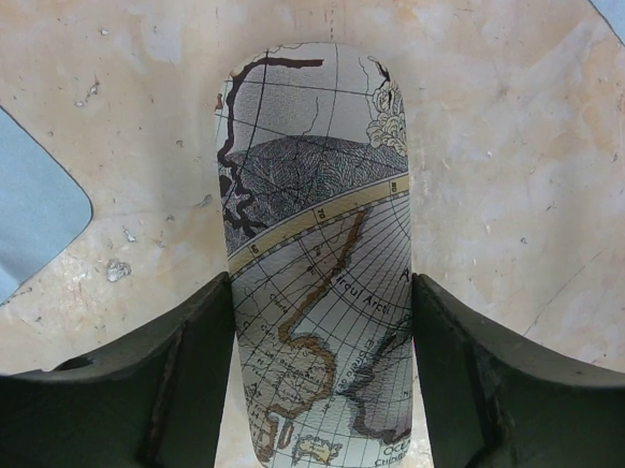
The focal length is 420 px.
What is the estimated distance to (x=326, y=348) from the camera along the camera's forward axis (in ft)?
0.43

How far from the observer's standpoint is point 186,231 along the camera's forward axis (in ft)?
0.53

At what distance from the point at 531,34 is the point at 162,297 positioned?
0.17m

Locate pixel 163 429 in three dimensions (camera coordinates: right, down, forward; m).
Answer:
(-0.029, 0.038, 0.082)

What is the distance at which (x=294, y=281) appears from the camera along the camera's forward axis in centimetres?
12.9

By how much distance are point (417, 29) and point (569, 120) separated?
0.07 m

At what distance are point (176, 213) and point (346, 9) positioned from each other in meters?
0.10

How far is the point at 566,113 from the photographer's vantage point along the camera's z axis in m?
0.16

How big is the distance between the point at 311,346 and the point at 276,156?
0.06m

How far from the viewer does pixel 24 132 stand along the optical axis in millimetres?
147

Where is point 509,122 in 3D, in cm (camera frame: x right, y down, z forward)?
(7.7, -4.4, 16.2)

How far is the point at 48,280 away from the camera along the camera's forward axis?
159mm

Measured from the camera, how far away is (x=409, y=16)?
0.15 meters

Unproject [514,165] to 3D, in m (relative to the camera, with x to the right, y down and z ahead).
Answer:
(0.081, -0.027, 0.166)

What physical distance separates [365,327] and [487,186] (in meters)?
0.08

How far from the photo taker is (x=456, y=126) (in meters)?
0.16

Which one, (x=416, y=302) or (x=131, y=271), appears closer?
(x=416, y=302)

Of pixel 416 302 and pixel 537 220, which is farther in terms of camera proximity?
pixel 537 220

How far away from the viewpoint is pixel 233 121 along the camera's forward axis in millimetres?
124

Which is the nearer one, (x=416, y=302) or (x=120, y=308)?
(x=416, y=302)

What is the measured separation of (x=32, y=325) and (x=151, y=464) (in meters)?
0.12
